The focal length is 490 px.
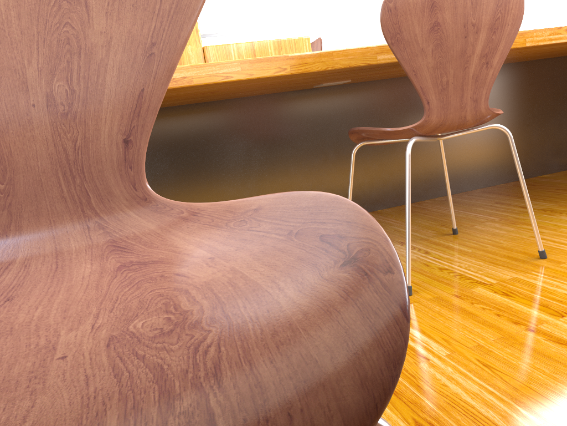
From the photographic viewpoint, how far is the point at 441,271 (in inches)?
51.4

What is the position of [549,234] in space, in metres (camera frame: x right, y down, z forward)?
(0.80, 0.07, 1.48)

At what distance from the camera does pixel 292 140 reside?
79.0 inches

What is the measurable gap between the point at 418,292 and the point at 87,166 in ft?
3.15

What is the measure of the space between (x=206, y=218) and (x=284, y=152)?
5.36ft

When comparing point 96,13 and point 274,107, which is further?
point 274,107

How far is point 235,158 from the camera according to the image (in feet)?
6.38

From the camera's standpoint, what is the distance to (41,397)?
18 centimetres

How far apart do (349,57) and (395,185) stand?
101cm

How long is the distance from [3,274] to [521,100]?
2.46 m

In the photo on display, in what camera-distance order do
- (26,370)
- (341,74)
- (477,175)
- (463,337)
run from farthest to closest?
(477,175) > (341,74) > (463,337) > (26,370)

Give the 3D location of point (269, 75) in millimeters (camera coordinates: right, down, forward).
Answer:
(-33, -337, 1207)

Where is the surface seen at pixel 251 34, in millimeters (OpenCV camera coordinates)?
(-435, -2392, 6597)

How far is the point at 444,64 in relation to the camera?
3.74ft

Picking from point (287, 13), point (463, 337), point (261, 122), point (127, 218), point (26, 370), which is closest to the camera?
point (26, 370)

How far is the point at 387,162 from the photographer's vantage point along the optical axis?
2158 millimetres

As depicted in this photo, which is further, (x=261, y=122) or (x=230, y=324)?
(x=261, y=122)

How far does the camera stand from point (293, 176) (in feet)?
6.66

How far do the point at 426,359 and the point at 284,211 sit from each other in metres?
0.65

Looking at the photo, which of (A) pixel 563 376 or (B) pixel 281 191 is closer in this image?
(A) pixel 563 376

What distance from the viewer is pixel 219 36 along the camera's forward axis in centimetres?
648

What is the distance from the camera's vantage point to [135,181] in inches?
15.8

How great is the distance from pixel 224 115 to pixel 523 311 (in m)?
1.29
